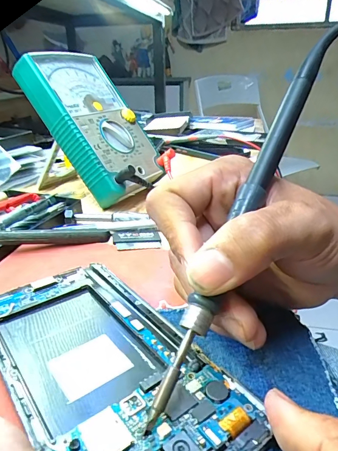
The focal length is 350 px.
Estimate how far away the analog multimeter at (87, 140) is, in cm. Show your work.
Edge pixels: (35, 51), (133, 195)
True size ≈ 18.9 cm
Size in pixels = √((133 - 35)² + (195 - 51)²) = 174 px
Depth = focal length × true size / size in pixels = 350 × 18.9 / 174 = 38.0 cm
